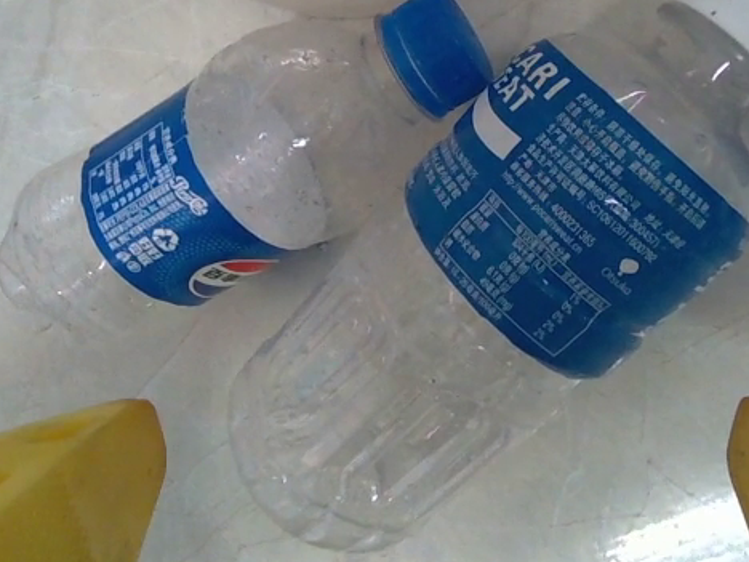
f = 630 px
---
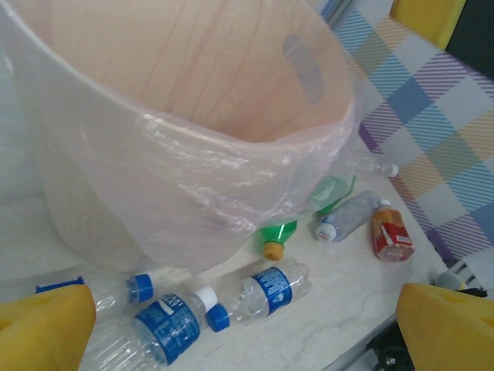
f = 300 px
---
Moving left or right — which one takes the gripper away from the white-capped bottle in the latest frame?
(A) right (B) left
(A) right
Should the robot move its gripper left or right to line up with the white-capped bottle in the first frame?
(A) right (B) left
(A) right
